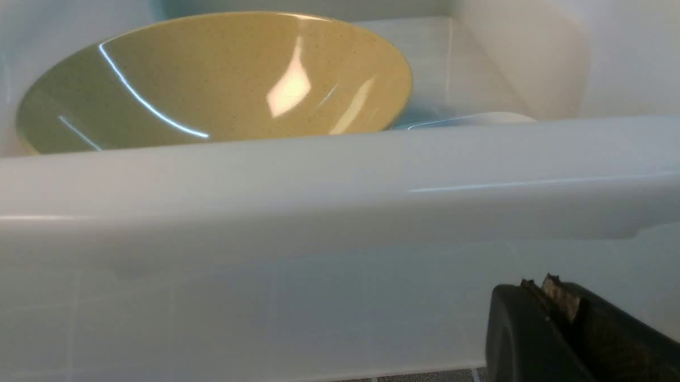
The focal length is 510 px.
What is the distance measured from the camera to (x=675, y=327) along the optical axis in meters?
0.205

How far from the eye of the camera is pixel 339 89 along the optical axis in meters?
0.366

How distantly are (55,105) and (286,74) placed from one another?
15.8 centimetres

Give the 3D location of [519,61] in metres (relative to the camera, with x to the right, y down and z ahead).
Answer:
(0.155, -0.113, 0.444)

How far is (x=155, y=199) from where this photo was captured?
0.134 metres

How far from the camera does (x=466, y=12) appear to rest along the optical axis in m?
0.558

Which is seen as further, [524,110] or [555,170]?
[524,110]

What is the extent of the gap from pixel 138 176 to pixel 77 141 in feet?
0.627

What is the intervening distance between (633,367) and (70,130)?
0.996 feet

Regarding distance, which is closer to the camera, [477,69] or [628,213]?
[628,213]

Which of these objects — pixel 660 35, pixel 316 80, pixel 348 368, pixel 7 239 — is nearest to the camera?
pixel 7 239

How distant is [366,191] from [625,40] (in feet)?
0.842

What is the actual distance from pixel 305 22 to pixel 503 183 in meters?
0.285

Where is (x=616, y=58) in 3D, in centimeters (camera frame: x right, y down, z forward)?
(17.2, -8.3, 32.0)

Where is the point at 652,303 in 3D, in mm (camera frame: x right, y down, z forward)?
(116, 42, 190)

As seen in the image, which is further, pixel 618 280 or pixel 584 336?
pixel 618 280

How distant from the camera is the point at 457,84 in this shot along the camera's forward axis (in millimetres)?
470

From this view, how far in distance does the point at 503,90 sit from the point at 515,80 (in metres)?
0.013

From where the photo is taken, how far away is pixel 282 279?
16.5 cm

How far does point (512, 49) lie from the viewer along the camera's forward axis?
45.5 centimetres

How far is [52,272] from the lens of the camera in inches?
5.84

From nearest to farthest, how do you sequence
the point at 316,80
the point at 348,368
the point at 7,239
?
the point at 7,239
the point at 348,368
the point at 316,80

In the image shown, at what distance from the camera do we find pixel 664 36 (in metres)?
0.279
